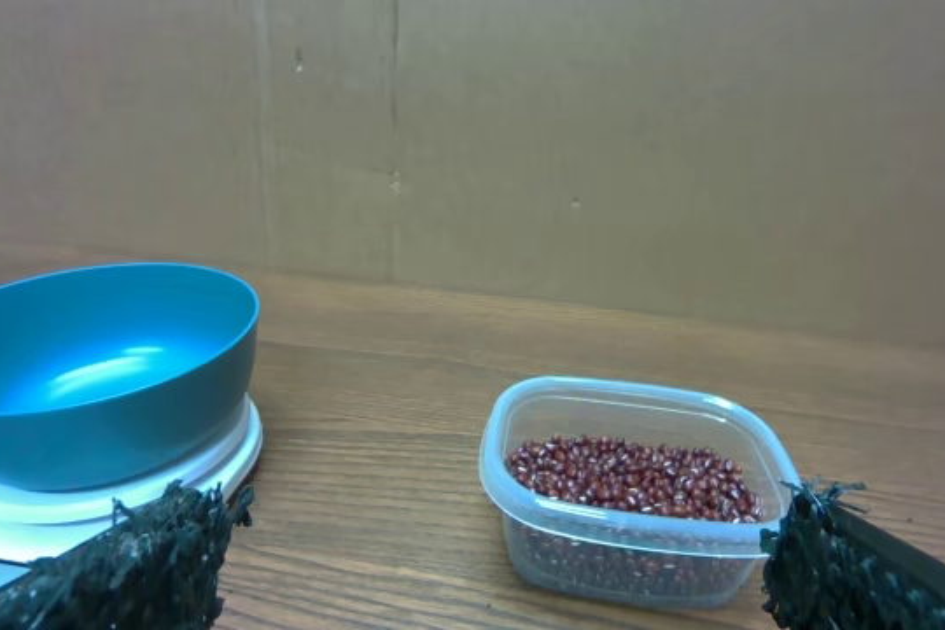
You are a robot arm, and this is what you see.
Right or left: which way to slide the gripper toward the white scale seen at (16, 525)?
left
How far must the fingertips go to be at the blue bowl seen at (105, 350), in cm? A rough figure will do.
39 cm
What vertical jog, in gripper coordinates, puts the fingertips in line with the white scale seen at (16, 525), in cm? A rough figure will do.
14 cm down
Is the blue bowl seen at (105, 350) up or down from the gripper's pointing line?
down
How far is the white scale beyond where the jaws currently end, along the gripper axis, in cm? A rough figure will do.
13 cm
